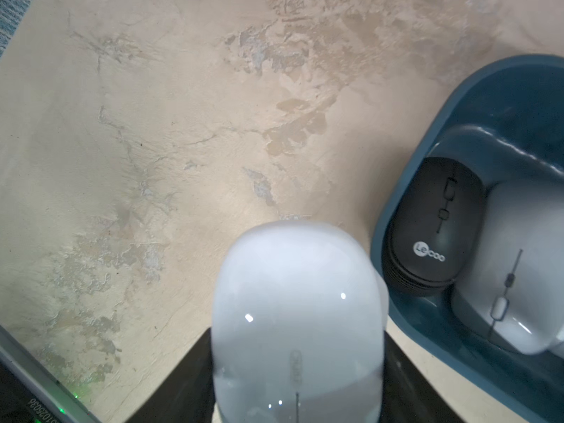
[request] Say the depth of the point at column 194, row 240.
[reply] 22.9 centimetres
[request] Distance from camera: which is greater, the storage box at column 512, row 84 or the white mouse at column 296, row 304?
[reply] The storage box
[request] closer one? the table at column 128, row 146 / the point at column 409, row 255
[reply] The point at column 409, row 255
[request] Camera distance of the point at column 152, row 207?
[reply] 23.9 centimetres
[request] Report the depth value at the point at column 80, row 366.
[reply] 24.5 centimetres
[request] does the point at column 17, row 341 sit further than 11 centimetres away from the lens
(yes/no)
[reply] Yes
